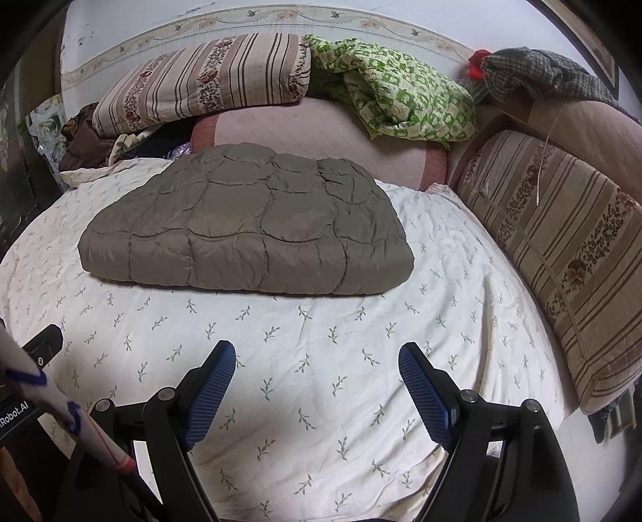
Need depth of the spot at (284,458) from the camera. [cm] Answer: 19.1 cm
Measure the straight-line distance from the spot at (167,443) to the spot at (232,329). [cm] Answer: 25.5 cm
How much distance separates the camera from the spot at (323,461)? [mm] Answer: 192 mm
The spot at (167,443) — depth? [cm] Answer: 4.7 cm
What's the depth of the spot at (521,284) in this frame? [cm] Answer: 40.7 cm
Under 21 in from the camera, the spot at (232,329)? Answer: yep
